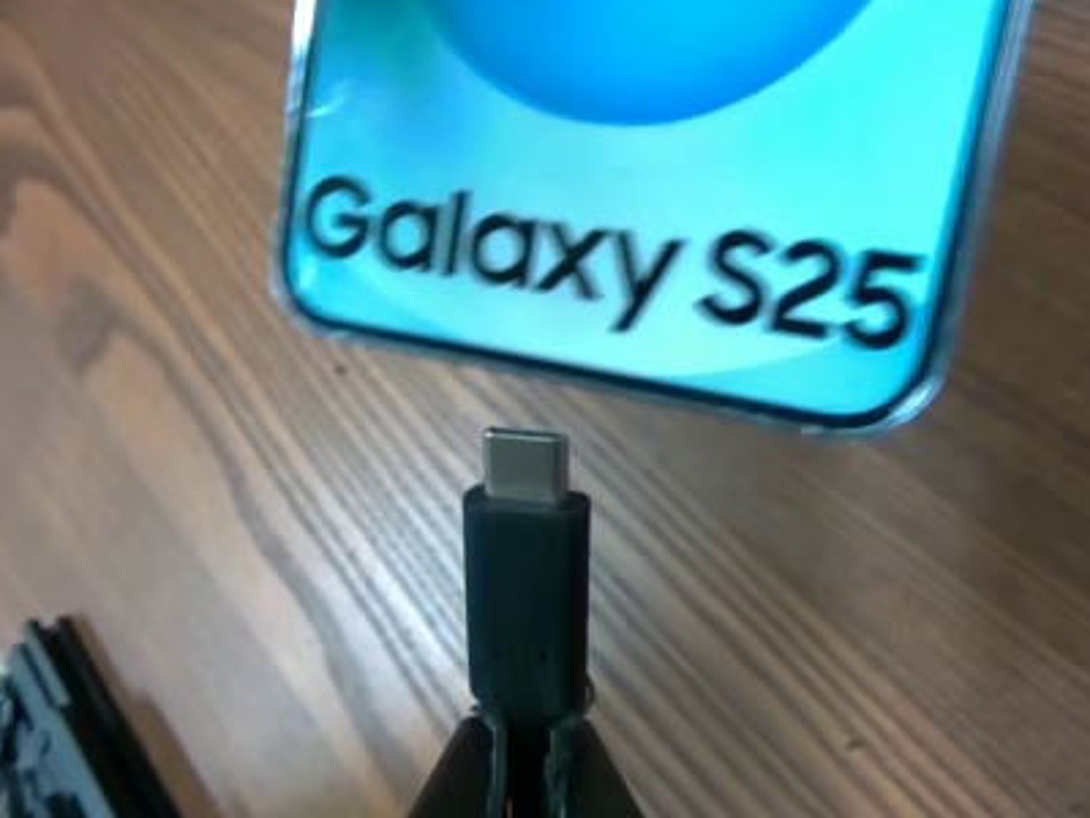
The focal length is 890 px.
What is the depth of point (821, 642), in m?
0.211
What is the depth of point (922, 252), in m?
0.077
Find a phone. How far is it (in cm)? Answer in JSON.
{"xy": [652, 110], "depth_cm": 8.3}
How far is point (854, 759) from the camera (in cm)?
20.5
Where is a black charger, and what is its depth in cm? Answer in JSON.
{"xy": [527, 587], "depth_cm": 9.1}
